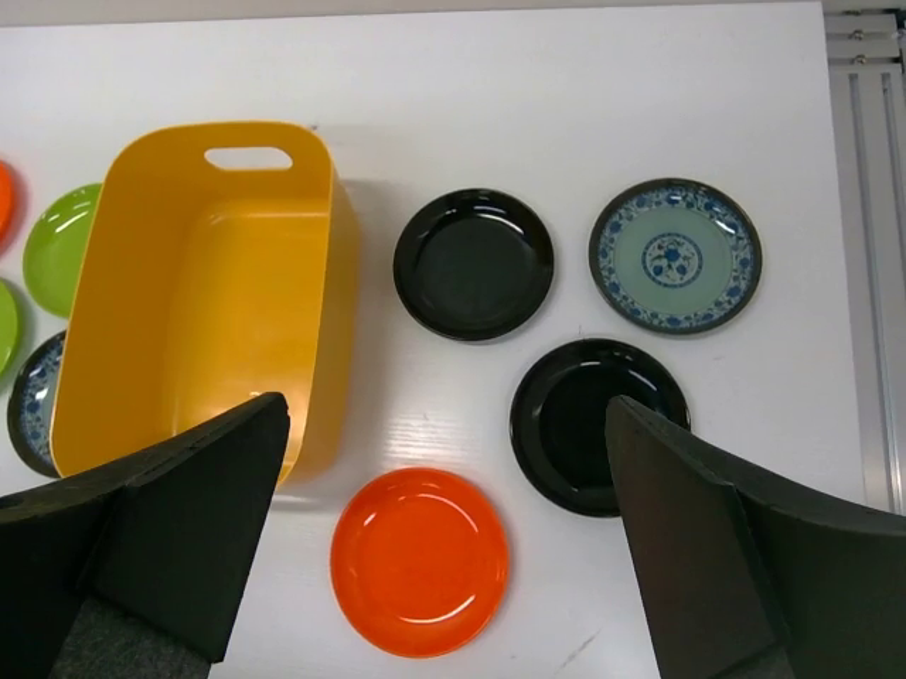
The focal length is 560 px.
Looking at this photo, which direction (right or left) should the gripper shift to line up with the grey-blue patterned plate located at 674,248?
Answer:
right
If the robot picked up the grey-blue patterned plate located at 674,248, which way would it have to carry it in the image to reach the black plate located at 558,418, down or up?
Answer:
down
Left or right in the image: which way should the black plate located at 558,418 be moved to line up with the gripper?
Answer:
left
would the gripper's fingertips end up beyond the grey-blue patterned plate located at 674,248 after going 14 cm forward? (yes/no)
Answer:
No
